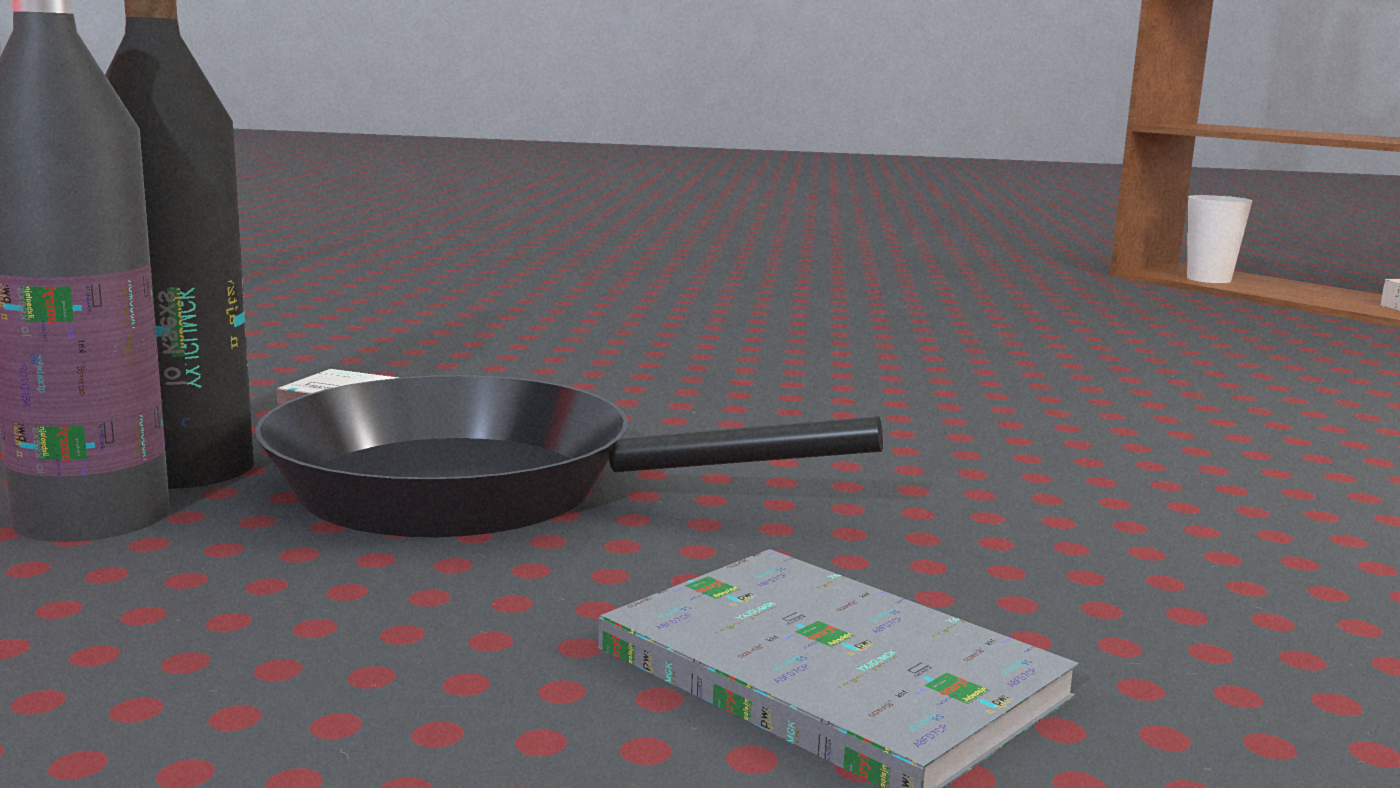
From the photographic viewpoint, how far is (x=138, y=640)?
625 mm

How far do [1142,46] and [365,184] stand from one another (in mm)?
1556

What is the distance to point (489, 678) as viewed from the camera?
1.966ft

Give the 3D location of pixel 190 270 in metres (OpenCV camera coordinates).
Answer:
(-0.320, -0.078, 0.804)

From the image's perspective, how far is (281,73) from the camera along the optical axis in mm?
3951

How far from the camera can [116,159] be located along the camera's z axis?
28.02 inches

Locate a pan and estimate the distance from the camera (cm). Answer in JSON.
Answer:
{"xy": [493, 442], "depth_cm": 93.9}

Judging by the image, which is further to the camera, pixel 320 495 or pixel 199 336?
pixel 199 336

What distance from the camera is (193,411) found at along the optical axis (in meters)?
0.83

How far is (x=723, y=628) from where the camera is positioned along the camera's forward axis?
620mm

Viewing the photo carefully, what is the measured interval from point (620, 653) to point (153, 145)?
0.43 metres

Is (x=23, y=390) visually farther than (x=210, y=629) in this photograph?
Yes

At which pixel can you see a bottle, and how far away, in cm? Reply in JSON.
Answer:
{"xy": [189, 247], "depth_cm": 80.1}

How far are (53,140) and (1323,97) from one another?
12.297ft

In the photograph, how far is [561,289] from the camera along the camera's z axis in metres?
1.56

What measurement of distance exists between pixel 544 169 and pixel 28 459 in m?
2.38

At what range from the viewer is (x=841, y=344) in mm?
1312

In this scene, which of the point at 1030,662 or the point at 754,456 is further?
the point at 754,456

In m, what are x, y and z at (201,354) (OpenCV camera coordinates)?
(-0.320, -0.025, 0.821)
